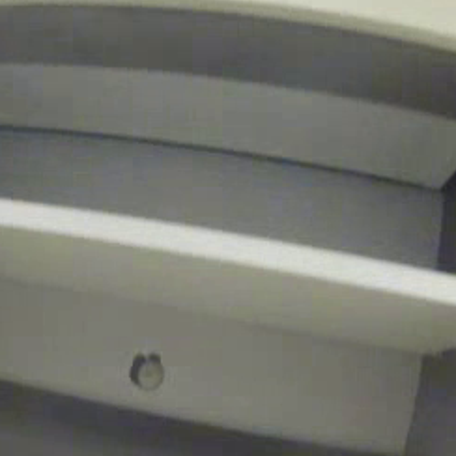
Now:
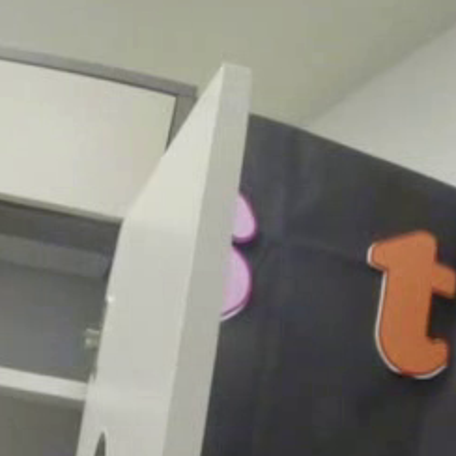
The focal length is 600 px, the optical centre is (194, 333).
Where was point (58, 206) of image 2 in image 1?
out of view
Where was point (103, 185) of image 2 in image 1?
out of view
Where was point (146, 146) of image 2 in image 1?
out of view
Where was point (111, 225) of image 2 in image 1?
out of view
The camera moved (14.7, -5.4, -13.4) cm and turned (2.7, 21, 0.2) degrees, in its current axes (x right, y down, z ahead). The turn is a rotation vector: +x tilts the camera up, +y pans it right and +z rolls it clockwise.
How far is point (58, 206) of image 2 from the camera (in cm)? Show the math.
In image 1: out of view, so can't triangulate
Depth ≈ 46.3 cm
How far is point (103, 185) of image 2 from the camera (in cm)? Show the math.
In image 1: out of view, so can't triangulate
Depth ≈ 47.9 cm
